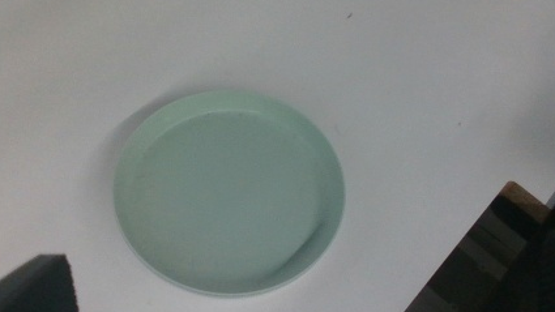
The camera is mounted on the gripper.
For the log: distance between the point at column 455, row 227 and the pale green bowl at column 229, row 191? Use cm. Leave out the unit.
20.2
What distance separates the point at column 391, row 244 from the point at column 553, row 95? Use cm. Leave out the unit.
26.6
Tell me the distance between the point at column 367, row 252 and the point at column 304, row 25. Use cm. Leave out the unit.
25.3
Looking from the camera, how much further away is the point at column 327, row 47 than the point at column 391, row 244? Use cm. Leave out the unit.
9.9
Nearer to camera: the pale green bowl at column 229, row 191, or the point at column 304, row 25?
pale green bowl at column 229, row 191
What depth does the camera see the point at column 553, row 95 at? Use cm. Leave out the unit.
62.4
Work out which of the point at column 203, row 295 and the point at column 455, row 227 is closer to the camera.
point at column 203, row 295
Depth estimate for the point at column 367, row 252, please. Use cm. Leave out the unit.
50.0
